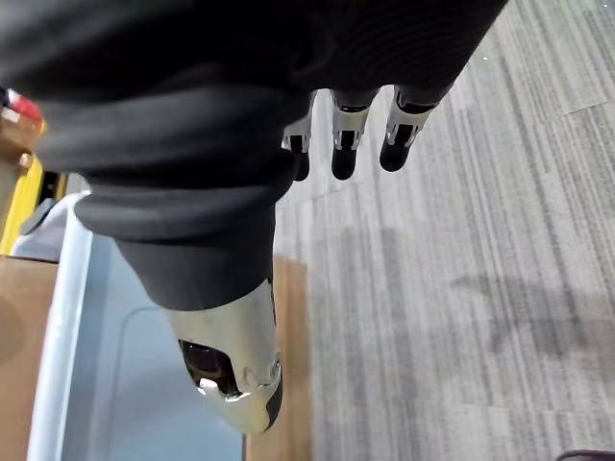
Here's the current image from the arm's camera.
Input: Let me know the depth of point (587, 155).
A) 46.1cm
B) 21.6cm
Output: A
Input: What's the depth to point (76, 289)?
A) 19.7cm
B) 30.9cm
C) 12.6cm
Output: B
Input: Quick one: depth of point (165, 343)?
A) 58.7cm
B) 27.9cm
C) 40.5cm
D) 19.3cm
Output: C
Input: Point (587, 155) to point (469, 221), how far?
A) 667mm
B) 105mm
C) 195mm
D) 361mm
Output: C
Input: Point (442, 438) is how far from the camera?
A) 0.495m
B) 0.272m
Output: A
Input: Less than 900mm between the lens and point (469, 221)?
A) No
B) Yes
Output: B
